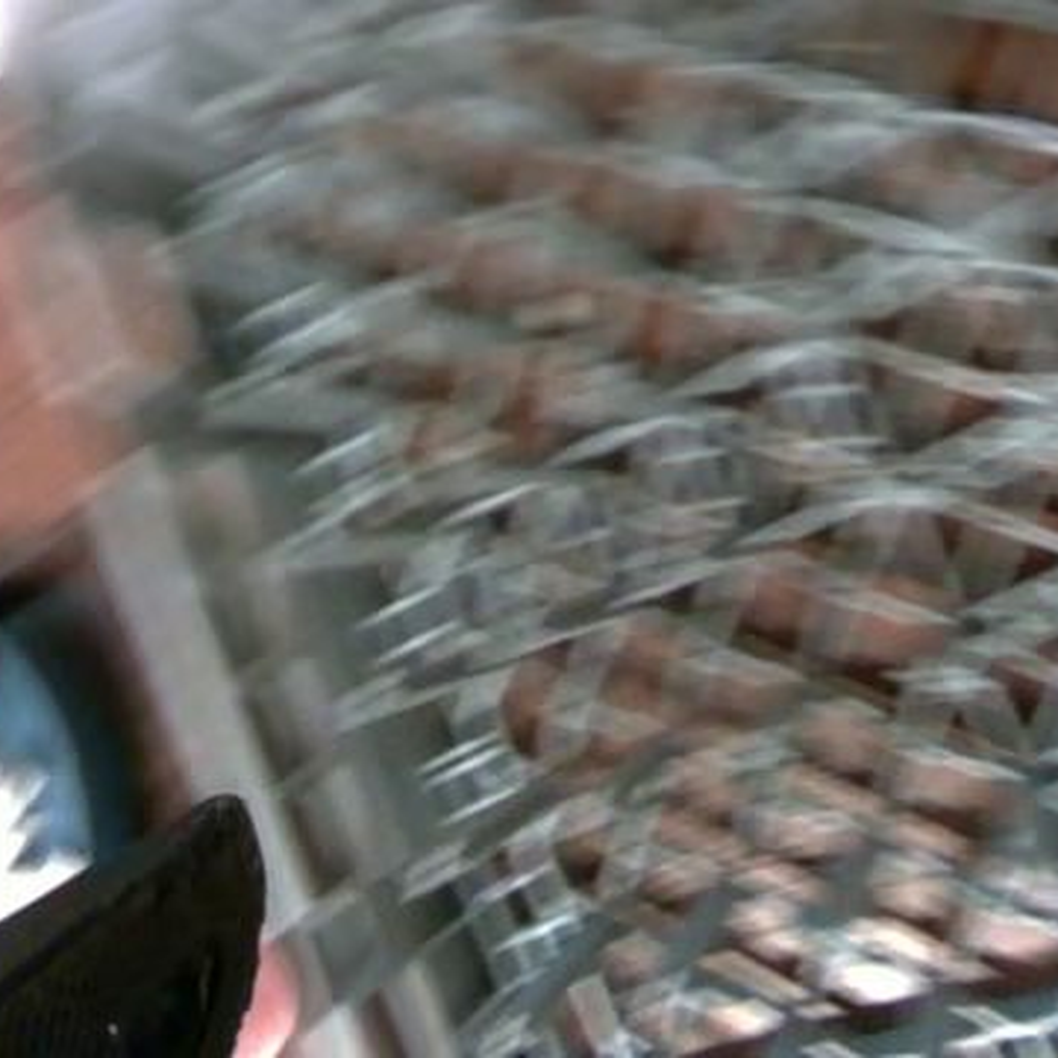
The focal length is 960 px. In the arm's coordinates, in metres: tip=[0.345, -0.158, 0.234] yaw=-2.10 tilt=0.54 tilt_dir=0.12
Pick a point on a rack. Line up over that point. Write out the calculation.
Rack: pixel (839, 592)
Going straight down, the gripper lands at: (899, 626)
Gap right in the image ≈ -0.019 m
Gap up in the image ≈ 0.011 m
Image right, in the arm's axes = (cos(yaw), sin(yaw)) = (cos(-2.10), sin(-2.10)) = (-0.505, -0.863)
Image up, in the arm's axes = (-sin(yaw), cos(yaw)) = (0.863, -0.505)
Move = gap right · image right + gap up · image up = -0.019 · (-0.505, -0.863) + 0.011 · (0.863, -0.505) = (0.019, 0.011) m
Goal = tip + move = (0.345, -0.158) + (0.019, 0.011) = (0.364, -0.147) m
Length of the move = √(0.019² + 0.011²) = 0.022 m
Lined up to begin with (within 0.02 m)? 0.022 ≥ 0.02, so no
